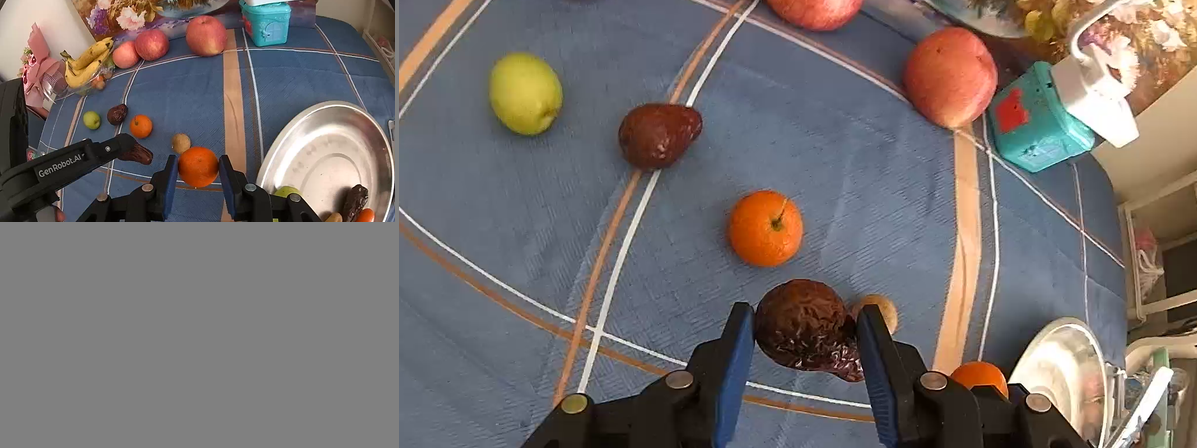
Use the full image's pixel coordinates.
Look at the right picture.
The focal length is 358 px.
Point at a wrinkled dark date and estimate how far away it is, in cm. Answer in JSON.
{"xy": [809, 332], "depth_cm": 11.8}
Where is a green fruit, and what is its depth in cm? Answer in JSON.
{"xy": [525, 93], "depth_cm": 13.0}
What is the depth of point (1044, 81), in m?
0.24
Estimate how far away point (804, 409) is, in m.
0.17
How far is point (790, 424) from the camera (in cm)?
16.2
